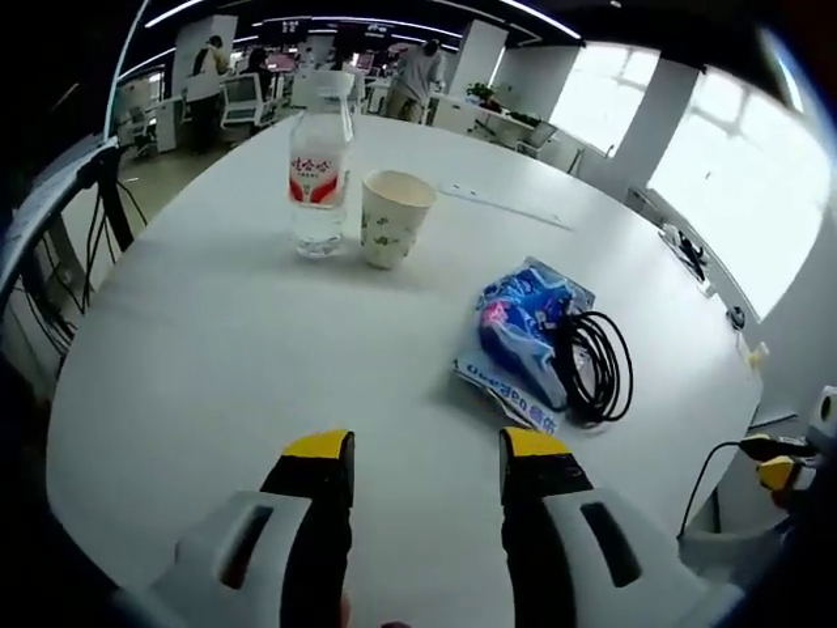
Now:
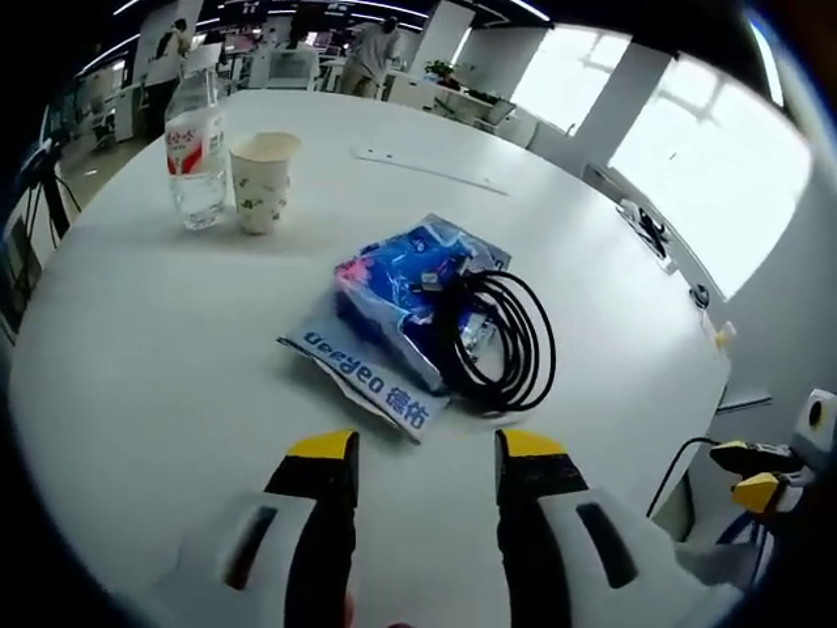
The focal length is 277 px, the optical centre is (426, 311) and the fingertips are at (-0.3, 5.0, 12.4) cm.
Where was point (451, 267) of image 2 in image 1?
[559, 308]
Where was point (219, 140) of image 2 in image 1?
[349, 174]
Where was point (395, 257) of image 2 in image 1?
[517, 298]
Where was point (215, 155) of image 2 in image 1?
[345, 188]
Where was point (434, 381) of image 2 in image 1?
[559, 400]
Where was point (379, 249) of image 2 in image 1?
[499, 289]
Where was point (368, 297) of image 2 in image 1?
[514, 335]
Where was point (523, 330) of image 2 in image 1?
[608, 358]
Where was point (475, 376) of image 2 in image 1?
[584, 395]
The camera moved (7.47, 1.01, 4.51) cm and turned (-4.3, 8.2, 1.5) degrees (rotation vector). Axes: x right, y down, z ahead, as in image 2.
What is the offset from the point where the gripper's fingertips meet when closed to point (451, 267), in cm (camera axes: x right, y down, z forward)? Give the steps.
In image 1: (559, 308)
Lens distortion: too large to triangulate
Depth ~ 22.3 cm
Right of the camera = (x - centre x) * depth / focal length = (451 - 426) * 22.3 / 277 = 2.0 cm
Down from the camera = (y - centre y) * depth / focal length = (267 - 311) * 22.3 / 277 = -3.5 cm
From the fingertips = (right, down, depth) - fingertips = (2.0, -3.5, 22.3) - (-0.3, 5.0, 12.4) = (2.3, -8.5, 9.9) cm
Between the fingers? no
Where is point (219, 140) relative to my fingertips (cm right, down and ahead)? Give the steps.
In image 1: (349, 174)
Lens distortion: too large to triangulate
Depth ~ 14.7 cm
Right of the camera ~ -17.4 cm
Down from the camera ~ -14.3 cm
From the fingertips = (right, down, depth) - fingertips = (-17.4, -14.3, 14.7) - (-0.3, 5.0, 12.4) = (-17.1, -19.3, 2.3) cm
Between the fingers? no
